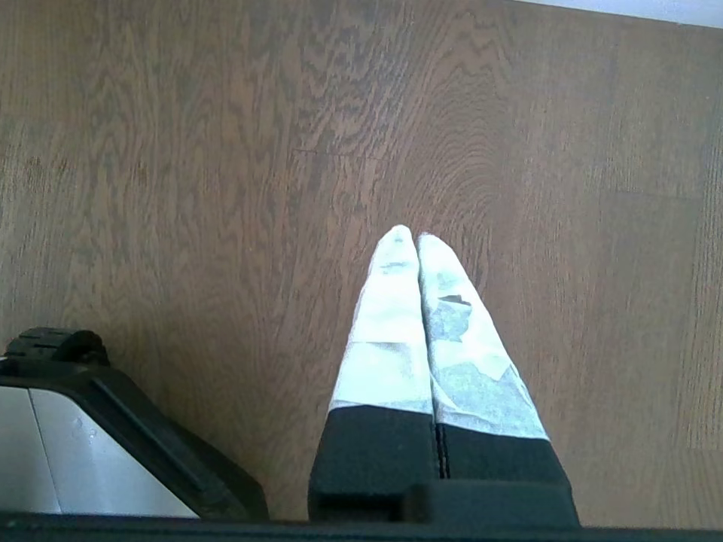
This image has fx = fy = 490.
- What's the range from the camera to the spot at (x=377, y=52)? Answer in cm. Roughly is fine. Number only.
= 60
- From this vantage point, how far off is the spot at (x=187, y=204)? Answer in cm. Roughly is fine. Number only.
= 61
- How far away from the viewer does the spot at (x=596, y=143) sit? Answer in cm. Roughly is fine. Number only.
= 61
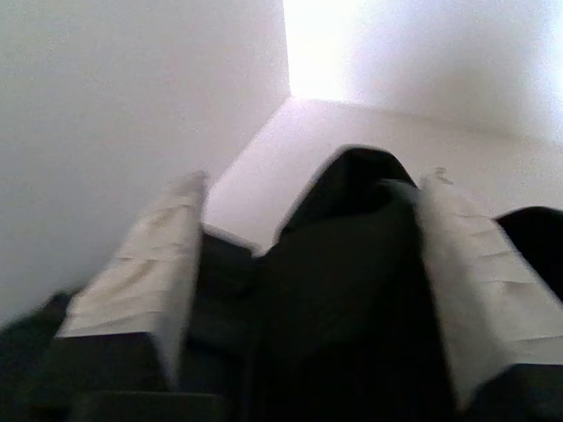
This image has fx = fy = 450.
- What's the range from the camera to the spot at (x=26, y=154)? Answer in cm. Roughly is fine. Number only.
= 19
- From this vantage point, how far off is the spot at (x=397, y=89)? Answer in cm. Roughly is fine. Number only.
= 43
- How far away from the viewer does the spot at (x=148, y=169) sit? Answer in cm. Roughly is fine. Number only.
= 27
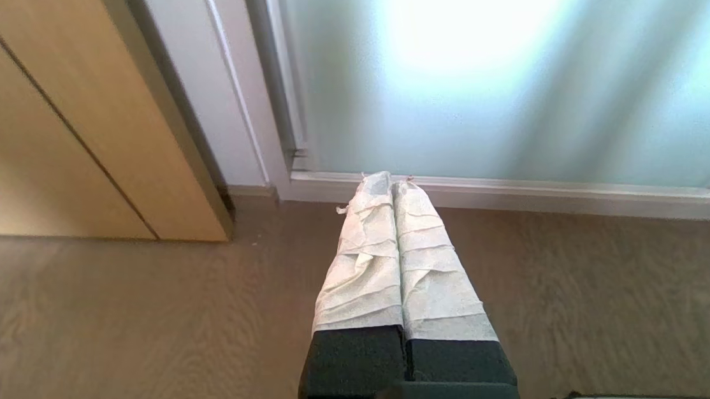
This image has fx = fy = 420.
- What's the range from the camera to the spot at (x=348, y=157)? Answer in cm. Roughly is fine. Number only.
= 86
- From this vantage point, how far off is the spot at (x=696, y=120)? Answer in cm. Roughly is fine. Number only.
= 74
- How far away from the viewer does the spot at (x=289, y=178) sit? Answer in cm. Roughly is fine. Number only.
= 90
